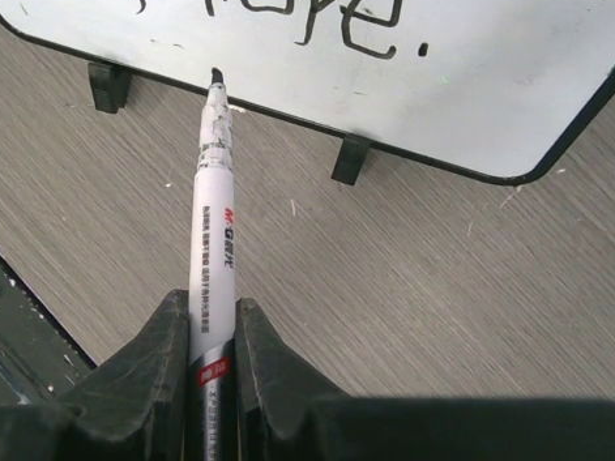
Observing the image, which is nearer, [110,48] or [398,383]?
[110,48]

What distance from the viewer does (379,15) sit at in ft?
0.719

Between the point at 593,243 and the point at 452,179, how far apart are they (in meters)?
0.076

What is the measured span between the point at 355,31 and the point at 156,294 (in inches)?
8.14

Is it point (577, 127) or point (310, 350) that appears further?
point (310, 350)

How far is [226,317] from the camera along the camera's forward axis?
0.382 feet

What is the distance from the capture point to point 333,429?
36mm

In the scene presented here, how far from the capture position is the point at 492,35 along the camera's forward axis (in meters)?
0.213

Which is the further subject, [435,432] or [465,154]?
[465,154]

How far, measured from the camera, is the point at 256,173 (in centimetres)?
32.7

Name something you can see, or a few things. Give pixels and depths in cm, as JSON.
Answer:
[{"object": "bench", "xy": [528, 311], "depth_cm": 32.0}, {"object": "marker", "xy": [216, 206], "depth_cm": 12.8}, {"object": "whiteboard", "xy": [528, 48], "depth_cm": 21.4}]

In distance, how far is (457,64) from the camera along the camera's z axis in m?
0.229

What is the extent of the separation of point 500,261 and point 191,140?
0.184 meters

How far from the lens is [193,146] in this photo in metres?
0.329

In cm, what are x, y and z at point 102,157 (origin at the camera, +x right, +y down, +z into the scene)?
(-12.8, -4.6, 33.9)

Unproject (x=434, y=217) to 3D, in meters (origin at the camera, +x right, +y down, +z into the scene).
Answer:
(0.067, -0.007, 0.317)

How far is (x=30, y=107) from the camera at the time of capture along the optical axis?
13.38 inches

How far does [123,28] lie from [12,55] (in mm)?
113
